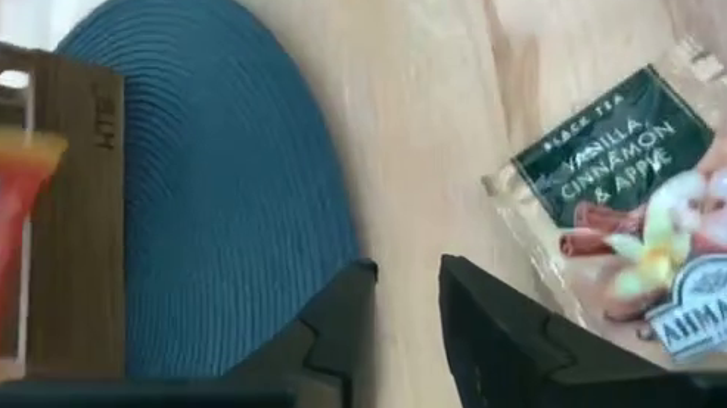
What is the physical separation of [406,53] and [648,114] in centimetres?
8.1

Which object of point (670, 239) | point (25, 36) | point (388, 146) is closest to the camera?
point (670, 239)

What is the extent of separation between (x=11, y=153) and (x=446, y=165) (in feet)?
0.680

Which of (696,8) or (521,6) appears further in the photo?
(521,6)

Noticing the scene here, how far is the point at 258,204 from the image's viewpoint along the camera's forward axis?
0.205m

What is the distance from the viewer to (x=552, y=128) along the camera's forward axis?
0.141m

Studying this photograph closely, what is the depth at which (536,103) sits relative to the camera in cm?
14.4

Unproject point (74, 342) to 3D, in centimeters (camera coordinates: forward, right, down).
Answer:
(24.3, -14.8, 7.1)

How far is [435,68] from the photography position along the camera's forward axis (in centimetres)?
16.5

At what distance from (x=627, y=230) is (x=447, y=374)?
6.9 centimetres

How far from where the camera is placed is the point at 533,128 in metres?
0.144

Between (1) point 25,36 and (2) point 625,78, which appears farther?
(1) point 25,36

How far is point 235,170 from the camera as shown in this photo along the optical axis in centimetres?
21.6

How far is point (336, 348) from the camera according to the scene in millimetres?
65

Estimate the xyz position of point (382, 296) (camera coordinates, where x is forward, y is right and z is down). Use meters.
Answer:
(0.169, 0.007, 0.032)

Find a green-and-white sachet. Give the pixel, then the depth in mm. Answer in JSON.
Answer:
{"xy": [662, 226], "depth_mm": 122}

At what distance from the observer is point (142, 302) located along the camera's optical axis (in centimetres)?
25.3

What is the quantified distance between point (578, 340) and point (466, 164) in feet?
0.313
